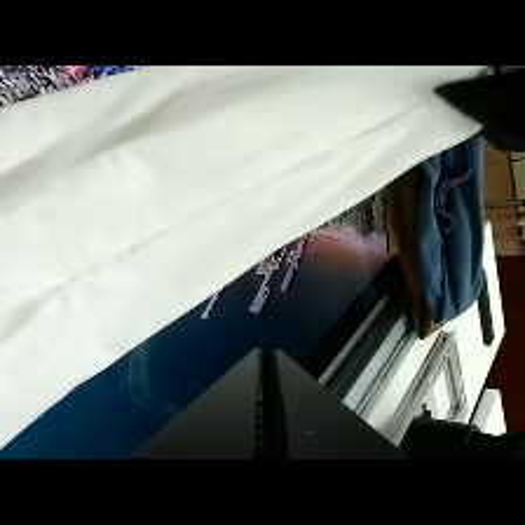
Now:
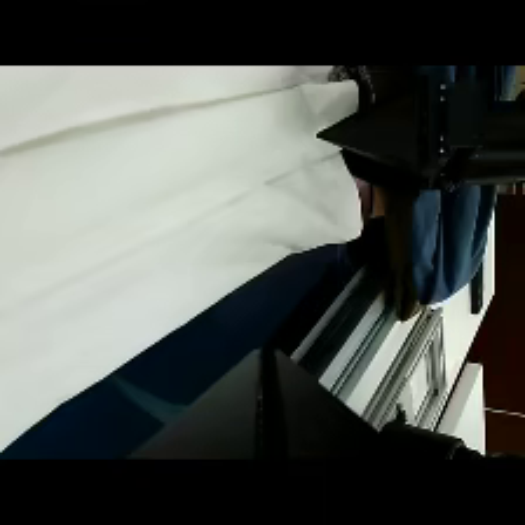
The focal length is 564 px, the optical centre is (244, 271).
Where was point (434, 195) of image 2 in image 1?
[436, 235]
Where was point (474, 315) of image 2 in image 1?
[487, 347]
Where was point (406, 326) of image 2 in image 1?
[425, 345]
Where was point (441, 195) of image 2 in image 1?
[442, 236]
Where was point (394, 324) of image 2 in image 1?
[415, 342]
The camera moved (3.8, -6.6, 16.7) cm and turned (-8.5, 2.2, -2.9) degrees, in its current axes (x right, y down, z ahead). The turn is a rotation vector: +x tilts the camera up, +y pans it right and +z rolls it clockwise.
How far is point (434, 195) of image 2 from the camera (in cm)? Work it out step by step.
Match in image 1: (436, 235)
Lens distortion: small
With the camera's turn undone = (436, 235) rotated by (8.5, -2.2, 2.9) degrees = (419, 160)
Shift in y = 160 - 195 = -35 px
Pixels from centre = 160 - 271 = -111 px
Depth = (focal length * move down - pixels from centre * move ahead) / shift = (564 * (-6.6) - (-111) * 16.7) / (-35) = (-3722.4 - (-1853.7)) / (-35) = -1868.7 / (-35) = 53.4 cm
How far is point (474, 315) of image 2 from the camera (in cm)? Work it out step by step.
Match in image 1: (487, 347)
Lens distortion: small
With the camera's turn undone = (487, 347) rotated by (8.5, -2.2, 2.9) degrees = (457, 274)
Shift in y = 274 - 315 = -41 px
Pixels from centre = 274 - 271 = 3 px
Depth = (focal length * move down - pixels from centre * move ahead) / shift = (564 * (-6.6) - 3 * 16.7) / (-41) = (-3722.4 - 50.1) / (-41) = -3772.5 / (-41) = 92.0 cm
